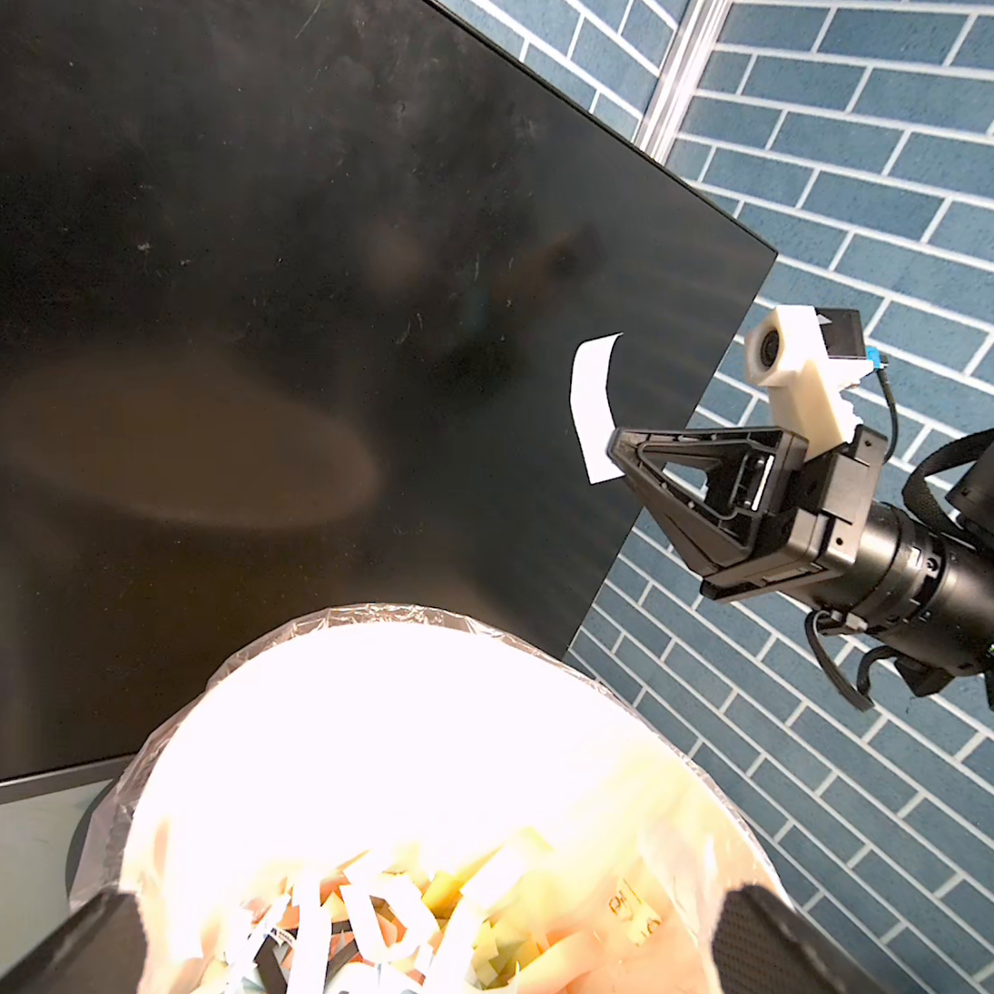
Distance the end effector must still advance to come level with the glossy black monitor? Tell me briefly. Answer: About 6.6 inches, forward only.
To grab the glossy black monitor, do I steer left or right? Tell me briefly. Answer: That's left.
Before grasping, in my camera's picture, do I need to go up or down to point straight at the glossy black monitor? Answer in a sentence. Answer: It has to go up to point at the glossy black monitor.
